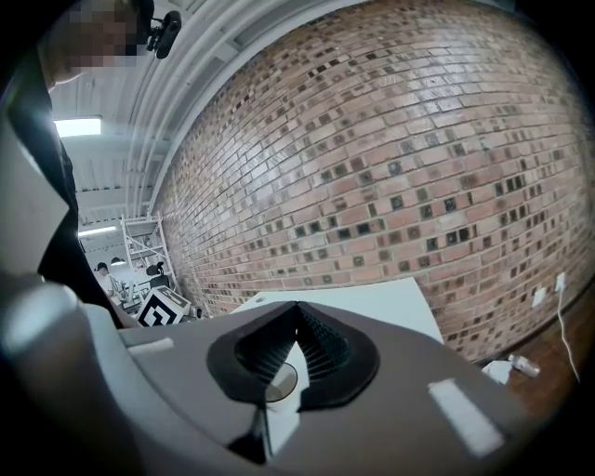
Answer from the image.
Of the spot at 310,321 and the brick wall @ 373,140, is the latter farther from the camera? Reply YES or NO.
YES

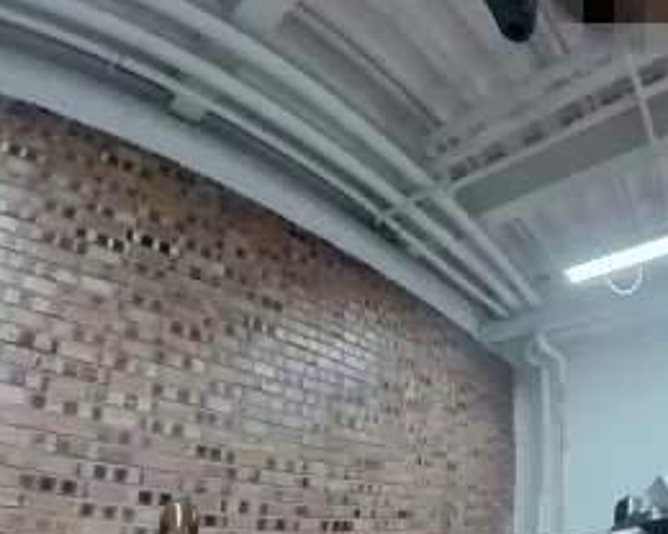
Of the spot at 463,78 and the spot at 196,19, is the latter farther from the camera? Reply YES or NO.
NO

